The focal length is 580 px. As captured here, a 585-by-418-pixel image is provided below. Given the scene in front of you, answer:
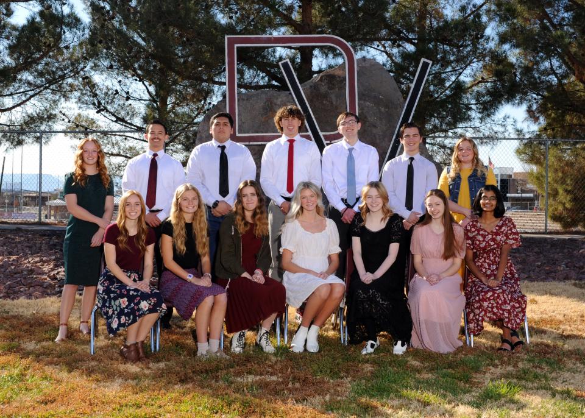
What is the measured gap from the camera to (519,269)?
27.3ft

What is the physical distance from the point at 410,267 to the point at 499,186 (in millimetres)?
7775

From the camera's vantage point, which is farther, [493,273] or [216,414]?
[493,273]

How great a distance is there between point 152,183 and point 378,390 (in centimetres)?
260

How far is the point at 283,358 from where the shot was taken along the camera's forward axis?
4090 mm

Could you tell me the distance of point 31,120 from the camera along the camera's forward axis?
10820mm

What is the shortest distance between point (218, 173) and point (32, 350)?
2.02 metres

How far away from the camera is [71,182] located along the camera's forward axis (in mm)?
4680

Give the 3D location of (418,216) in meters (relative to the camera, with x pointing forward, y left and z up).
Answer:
(4.92, -1.07, -0.06)

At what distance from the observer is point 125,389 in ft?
11.2

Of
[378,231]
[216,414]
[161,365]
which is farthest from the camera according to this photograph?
[378,231]

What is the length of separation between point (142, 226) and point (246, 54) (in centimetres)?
577

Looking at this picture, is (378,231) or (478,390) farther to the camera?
(378,231)

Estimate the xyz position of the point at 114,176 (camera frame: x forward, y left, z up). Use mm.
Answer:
(10641, 3267, 600)

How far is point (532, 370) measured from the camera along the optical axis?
391 cm

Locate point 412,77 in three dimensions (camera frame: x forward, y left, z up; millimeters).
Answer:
(9516, -1969, 2170)

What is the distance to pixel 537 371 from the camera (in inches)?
152

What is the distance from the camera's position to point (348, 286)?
4.81m

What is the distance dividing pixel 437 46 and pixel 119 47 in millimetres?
5185

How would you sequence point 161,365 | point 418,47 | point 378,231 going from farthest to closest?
1. point 418,47
2. point 378,231
3. point 161,365

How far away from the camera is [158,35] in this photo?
898cm

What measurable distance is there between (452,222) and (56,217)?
8.79 m

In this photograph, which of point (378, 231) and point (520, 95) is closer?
point (378, 231)
